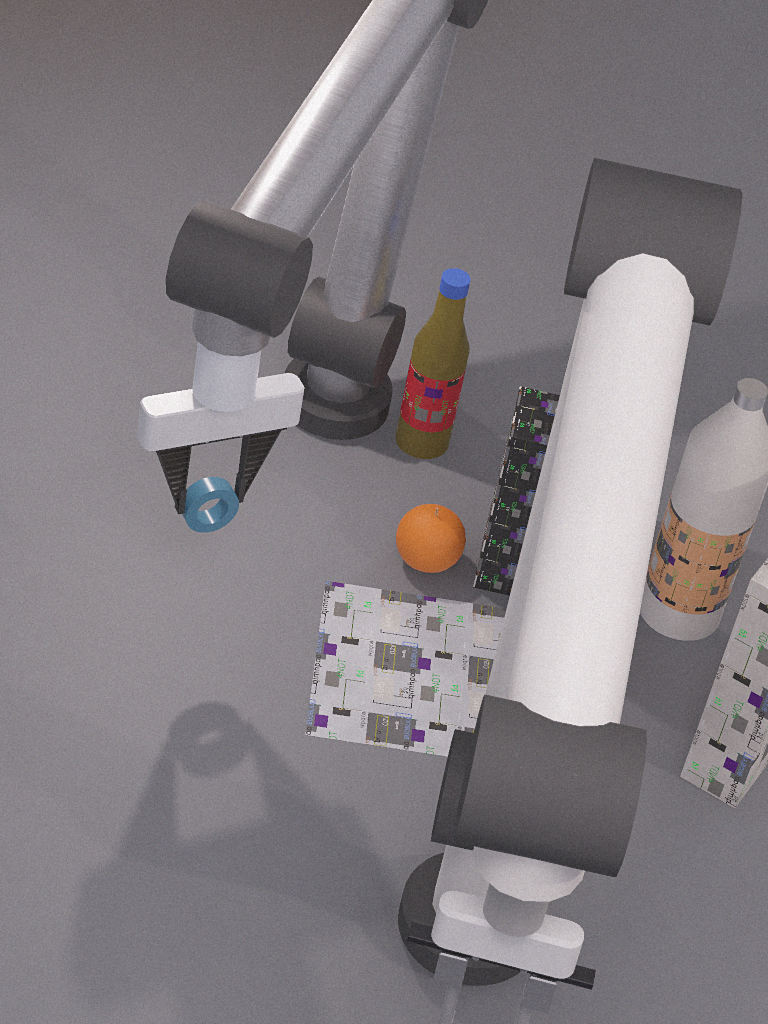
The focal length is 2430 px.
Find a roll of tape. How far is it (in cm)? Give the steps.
Location: (217, 512)
Edge pixels: (184, 516), (233, 492)
Apparent span = sqrt((233 - 184)^2 + (516 - 492)^2) = 55 px
Actual span: about 5.2 cm
Distance from the camera = focal length * actual span / apparent span = 2430 * 5.2 / 55 = 229.7 cm
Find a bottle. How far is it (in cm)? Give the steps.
Location: (436, 373)
Edge pixels: (411, 358), (465, 369)
Apparent span = sqrt((465 - 411)^2 + (369 - 358)^2) = 55 px
Actual span: about 5.8 cm
Distance from the camera = focal length * actual span / apparent span = 2430 * 5.8 / 55 = 256.3 cm
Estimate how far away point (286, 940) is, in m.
2.170
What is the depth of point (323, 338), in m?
2.578
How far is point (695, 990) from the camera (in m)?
2.194
